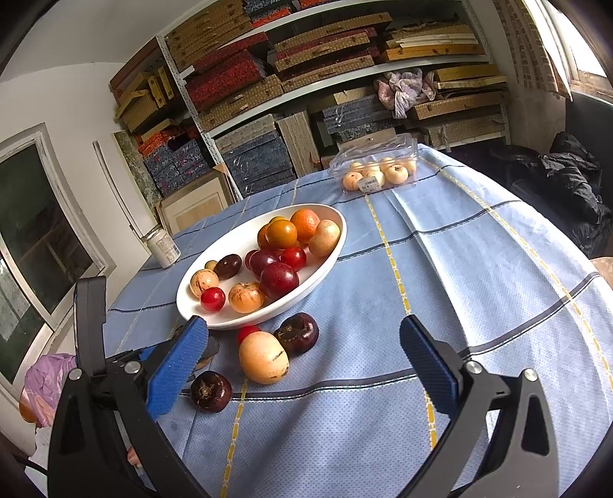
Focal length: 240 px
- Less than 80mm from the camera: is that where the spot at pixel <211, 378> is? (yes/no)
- no
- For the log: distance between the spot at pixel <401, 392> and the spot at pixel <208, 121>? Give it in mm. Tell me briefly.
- 1516mm or so.
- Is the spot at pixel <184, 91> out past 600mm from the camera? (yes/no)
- yes
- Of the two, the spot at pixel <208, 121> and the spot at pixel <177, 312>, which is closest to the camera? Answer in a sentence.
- The spot at pixel <177, 312> is nearer the lens.
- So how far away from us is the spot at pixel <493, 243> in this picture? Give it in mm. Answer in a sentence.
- It's about 196mm away.
